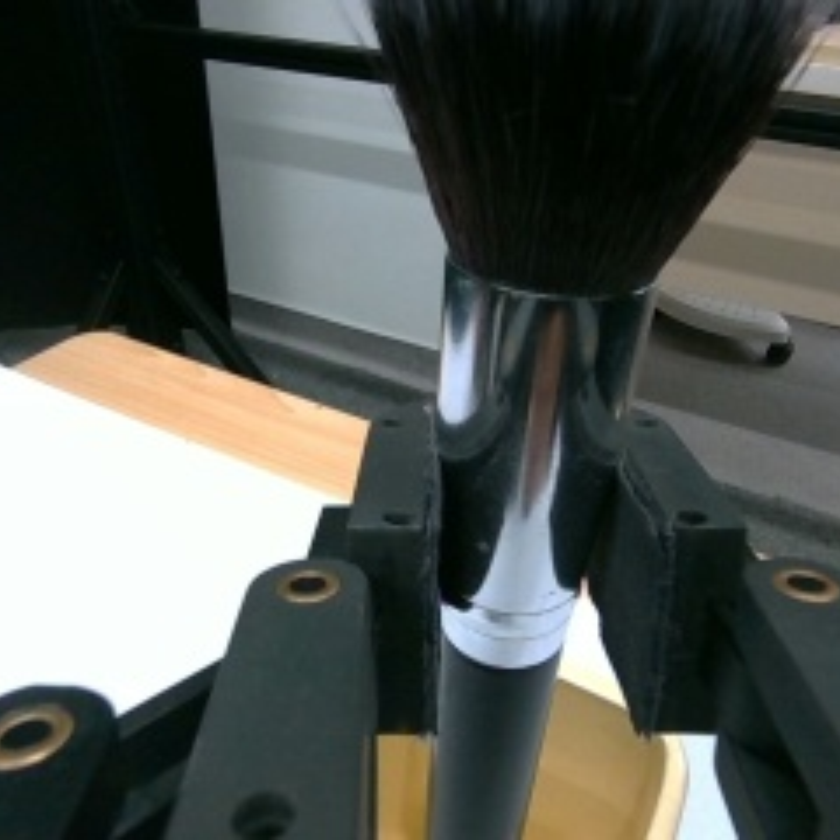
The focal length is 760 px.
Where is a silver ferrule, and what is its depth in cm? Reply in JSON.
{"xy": [537, 348], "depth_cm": 7.6}
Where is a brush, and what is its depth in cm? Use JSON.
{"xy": [589, 106], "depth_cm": 5.9}
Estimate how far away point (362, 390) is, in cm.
164.0
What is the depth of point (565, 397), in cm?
7.9
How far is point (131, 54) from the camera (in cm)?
126.3
